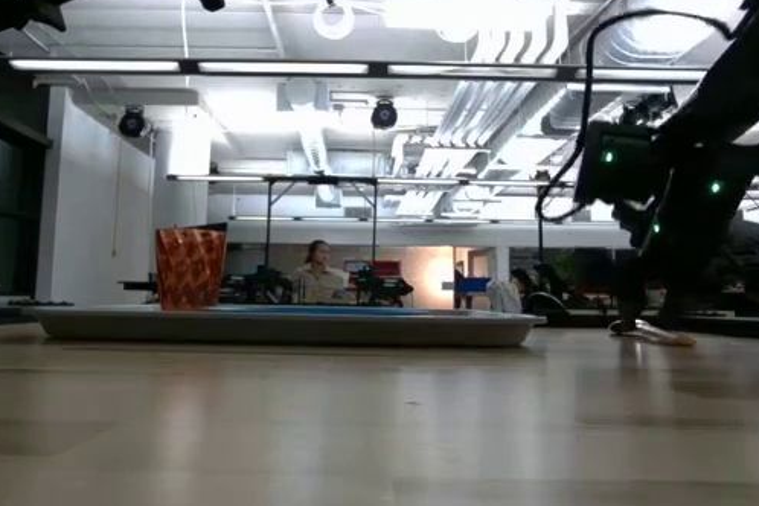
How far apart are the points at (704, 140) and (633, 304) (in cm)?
16.2
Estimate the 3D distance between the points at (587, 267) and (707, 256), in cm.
10.1
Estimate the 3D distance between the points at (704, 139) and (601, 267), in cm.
14.3
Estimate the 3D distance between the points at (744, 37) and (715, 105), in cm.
7.4
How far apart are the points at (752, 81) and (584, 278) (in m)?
0.202
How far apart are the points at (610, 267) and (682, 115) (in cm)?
14.6
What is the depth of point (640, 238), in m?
0.496
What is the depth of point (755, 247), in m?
0.486
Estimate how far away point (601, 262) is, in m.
0.481
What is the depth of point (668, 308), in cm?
52.8
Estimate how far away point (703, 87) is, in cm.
41.2
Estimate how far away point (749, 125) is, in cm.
40.7
